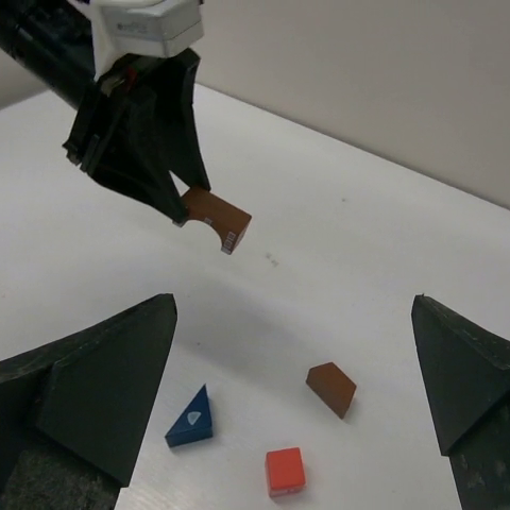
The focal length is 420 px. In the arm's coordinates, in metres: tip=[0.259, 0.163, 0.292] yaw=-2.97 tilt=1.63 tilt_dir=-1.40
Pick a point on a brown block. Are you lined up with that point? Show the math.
Brown block: at (327, 381)
Going straight down, the gripper lands at: (271, 491)
Error right in the image: about 0.048 m
Error up in the image: about 0.096 m
Image right, in the arm's axes = (cos(yaw), sin(yaw)) = (cos(-2.97), sin(-2.97)) = (-0.985, -0.171)
Image up, in the arm's axes = (-sin(yaw), cos(yaw)) = (0.171, -0.985)
Move = error right * image right + error up * image up = 0.048 * (-0.985, -0.171) + 0.096 * (0.171, -0.985) = (-0.031, -0.103) m
New position = tip + move = (0.259, 0.163) + (-0.031, -0.103) = (0.228, 0.060) m
Distance to move = sqrt((-0.031)^2 + (-0.103)^2) = 0.108 m
Lined up (within 0.02 m)? 0.108 >= 0.02, so no
